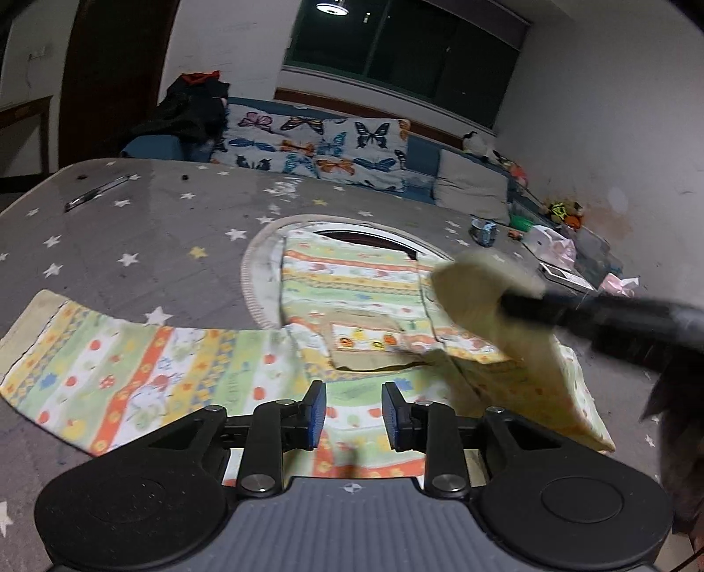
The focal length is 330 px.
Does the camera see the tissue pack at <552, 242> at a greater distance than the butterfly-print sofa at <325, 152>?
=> no
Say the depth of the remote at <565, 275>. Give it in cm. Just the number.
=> 58.3
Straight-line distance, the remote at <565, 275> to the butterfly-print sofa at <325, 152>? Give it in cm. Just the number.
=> 158.2
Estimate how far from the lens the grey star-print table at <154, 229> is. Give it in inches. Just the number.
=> 12.8
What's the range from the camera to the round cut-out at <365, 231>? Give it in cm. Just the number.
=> 47.1
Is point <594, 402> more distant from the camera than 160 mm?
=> yes
